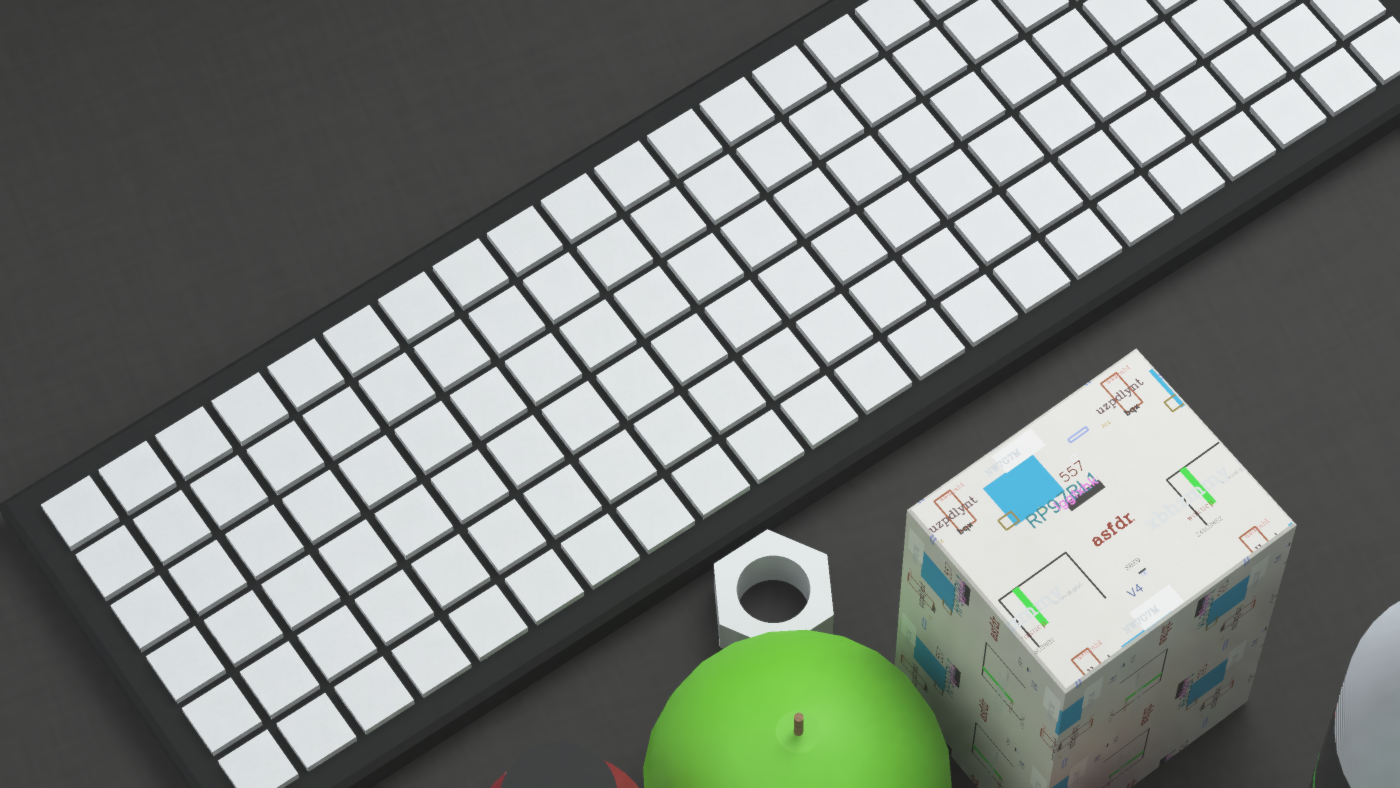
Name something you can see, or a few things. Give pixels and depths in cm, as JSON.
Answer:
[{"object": "nut", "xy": [771, 565], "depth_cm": 118.7}]

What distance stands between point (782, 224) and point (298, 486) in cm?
16.1

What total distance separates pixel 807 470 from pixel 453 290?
0.384 feet

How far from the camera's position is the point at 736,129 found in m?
1.243

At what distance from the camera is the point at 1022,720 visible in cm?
109.5

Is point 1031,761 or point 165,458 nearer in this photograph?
point 1031,761

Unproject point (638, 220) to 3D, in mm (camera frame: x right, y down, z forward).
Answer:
(-18, -51, 1229)

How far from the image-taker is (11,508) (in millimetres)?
1194

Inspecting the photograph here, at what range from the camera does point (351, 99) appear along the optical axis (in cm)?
126.8

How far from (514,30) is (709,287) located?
116 millimetres

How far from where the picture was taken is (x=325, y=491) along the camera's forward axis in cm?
119.2

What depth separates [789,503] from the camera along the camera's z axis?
46.99 inches

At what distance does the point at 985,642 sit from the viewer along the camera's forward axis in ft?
3.552

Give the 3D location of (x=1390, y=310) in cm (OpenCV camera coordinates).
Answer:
(20.3, -2.5, 123.3)

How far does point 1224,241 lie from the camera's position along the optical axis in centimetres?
124.3

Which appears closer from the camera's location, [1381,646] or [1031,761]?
[1381,646]

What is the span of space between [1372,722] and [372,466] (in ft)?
1.047

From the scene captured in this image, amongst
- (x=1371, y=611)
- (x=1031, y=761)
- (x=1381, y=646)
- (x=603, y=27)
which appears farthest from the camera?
(x=603, y=27)
